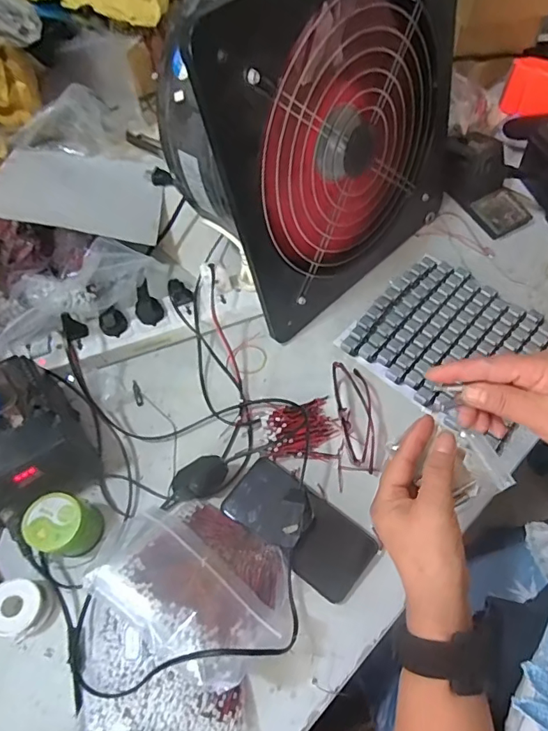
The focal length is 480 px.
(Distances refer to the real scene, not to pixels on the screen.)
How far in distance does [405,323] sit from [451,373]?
1.020 ft

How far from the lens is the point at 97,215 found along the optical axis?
2.407ft

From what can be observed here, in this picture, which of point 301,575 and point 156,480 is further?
point 156,480

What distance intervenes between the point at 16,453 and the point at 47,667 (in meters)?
0.212

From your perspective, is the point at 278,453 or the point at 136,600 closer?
the point at 136,600

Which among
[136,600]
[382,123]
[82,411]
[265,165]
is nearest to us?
[136,600]

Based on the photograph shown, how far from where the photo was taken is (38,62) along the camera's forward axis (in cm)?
95.2

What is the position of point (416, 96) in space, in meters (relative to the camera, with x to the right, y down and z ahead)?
(0.168, -0.305, 0.582)

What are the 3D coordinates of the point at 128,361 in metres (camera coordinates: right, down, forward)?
(-0.179, 0.001, 0.649)

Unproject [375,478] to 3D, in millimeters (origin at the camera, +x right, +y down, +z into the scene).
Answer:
(118, 132, 536)

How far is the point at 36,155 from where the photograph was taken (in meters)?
0.823

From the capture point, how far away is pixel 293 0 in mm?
425

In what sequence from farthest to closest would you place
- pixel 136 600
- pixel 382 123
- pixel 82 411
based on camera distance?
1. pixel 82 411
2. pixel 382 123
3. pixel 136 600

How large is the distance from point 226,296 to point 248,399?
143 mm

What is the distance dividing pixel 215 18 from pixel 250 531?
436mm

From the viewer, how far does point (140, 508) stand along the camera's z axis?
548 millimetres

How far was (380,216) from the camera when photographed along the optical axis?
0.656 m

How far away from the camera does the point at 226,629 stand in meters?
0.408

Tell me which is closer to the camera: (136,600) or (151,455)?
(136,600)

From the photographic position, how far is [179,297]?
649mm

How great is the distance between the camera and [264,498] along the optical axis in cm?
52.1

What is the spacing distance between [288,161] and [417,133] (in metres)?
0.214

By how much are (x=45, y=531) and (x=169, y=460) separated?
0.467 feet
